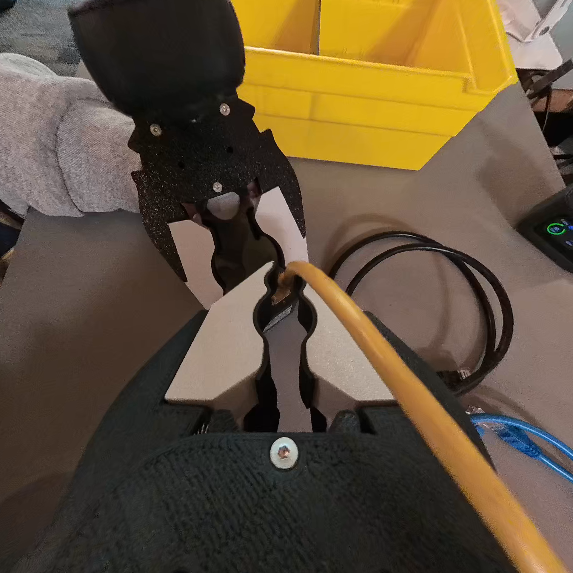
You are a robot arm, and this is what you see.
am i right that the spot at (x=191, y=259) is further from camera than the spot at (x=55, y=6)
no
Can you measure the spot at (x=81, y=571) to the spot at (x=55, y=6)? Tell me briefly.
roughly 255.6 cm
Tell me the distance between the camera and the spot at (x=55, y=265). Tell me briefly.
21.7 cm.
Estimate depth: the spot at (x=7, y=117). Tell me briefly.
It's roughly 18.7 cm from the lens.
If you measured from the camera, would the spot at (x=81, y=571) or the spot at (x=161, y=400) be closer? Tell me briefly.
The spot at (x=81, y=571) is closest.
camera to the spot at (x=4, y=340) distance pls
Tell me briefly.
The depth is 19.6 cm.
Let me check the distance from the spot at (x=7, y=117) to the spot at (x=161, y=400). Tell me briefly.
My estimate is 27.4 cm.
